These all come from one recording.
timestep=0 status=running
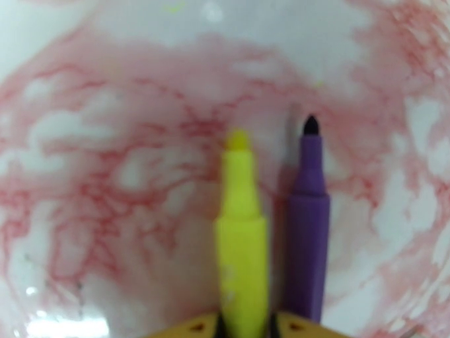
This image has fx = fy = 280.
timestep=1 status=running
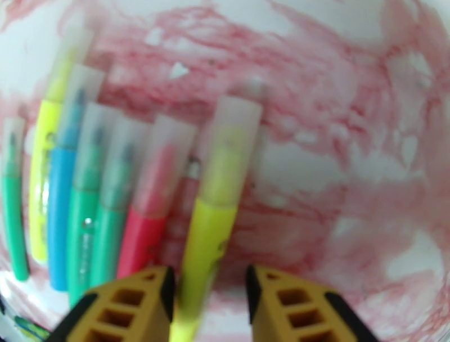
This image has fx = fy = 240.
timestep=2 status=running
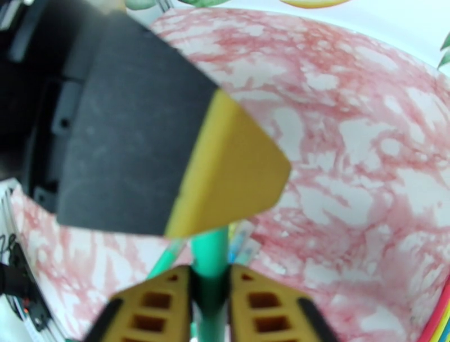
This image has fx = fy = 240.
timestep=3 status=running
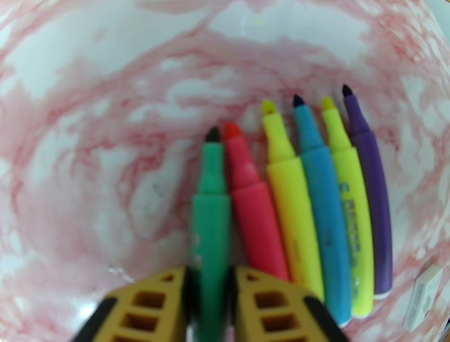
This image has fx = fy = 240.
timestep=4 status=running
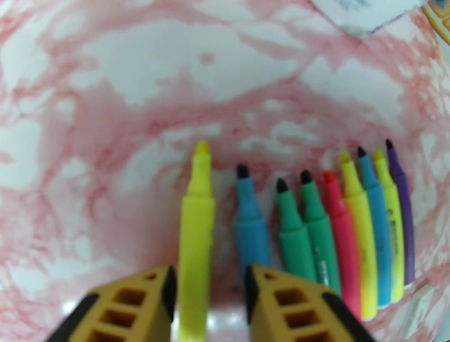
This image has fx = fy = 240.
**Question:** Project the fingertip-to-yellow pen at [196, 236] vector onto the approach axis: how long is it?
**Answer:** 1.5 cm along the approach axis.

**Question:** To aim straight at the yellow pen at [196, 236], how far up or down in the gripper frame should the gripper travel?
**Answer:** Looks like 1.0 cm up.

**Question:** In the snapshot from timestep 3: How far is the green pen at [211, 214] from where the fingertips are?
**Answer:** About 3.2 cm from the green pen at [211, 214].

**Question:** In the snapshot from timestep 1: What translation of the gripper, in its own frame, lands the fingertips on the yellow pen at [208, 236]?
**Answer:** It's 0.4 cm left, 2.6 cm up and 0.0 cm forward.

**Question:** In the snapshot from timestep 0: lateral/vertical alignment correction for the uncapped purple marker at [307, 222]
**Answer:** 1.6 cm right and 3.6 cm up in the gripper's frame.

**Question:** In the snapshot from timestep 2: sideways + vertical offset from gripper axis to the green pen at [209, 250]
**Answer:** The move is 0.3 cm left and 2.2 cm up.

